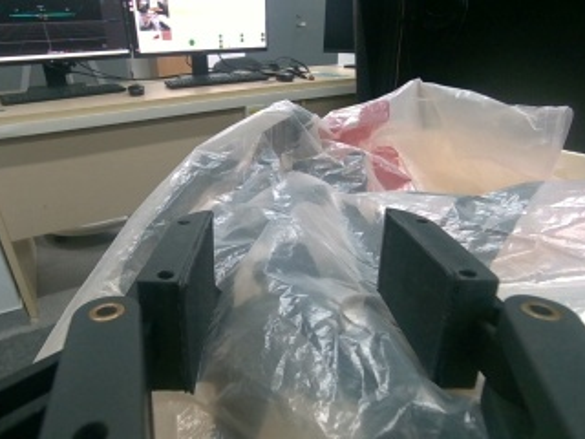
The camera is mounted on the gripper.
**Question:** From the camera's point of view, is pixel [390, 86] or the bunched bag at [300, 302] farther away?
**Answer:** Pixel [390, 86]

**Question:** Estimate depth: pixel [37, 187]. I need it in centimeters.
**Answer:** 123.6 cm

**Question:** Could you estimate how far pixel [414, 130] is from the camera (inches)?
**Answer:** 8.1 in

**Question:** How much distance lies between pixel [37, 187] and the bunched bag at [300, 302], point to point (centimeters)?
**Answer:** 141.5 cm

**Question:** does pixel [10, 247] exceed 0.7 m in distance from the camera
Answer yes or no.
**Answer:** Yes

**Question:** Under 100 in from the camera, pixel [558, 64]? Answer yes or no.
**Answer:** Yes

